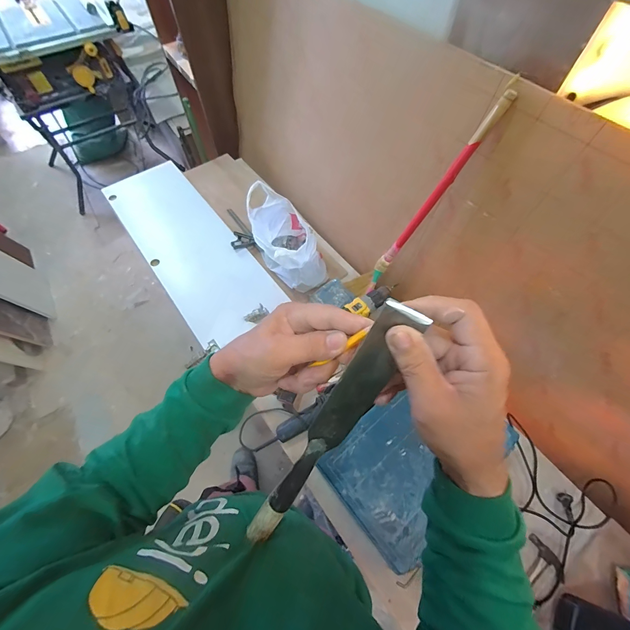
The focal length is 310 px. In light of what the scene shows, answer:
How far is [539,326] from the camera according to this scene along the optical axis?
773mm

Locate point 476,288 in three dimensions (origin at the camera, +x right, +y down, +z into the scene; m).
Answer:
(0.449, -0.074, 0.855)

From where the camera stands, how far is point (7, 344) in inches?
62.76

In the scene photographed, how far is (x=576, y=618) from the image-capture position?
670 millimetres

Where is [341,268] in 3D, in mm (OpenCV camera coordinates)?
(108, -193, 1264)

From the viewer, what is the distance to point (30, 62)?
66.23 inches

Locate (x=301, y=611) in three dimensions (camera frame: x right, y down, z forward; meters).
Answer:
(-0.011, 0.251, 0.260)

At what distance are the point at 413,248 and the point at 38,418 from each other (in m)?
1.950

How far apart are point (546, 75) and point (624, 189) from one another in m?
0.259

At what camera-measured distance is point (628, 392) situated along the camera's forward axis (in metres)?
0.702

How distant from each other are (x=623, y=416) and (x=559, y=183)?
1.924 feet

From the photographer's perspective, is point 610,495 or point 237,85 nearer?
point 610,495

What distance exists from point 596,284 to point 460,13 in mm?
644

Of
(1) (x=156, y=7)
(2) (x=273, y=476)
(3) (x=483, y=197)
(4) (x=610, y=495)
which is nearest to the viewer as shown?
(3) (x=483, y=197)

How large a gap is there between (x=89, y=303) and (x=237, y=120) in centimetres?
138.2

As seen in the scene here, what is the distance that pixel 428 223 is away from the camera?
34.77 inches

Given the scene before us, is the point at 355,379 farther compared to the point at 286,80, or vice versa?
the point at 286,80

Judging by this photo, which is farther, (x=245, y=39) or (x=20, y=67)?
(x=20, y=67)

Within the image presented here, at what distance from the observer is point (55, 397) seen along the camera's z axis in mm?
1645

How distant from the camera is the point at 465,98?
2.156 ft

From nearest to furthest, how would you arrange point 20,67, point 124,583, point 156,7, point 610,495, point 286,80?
1. point 124,583
2. point 610,495
3. point 286,80
4. point 156,7
5. point 20,67

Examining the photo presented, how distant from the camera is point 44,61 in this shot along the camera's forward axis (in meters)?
1.709

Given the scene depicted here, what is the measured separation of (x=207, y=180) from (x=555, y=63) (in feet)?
4.509
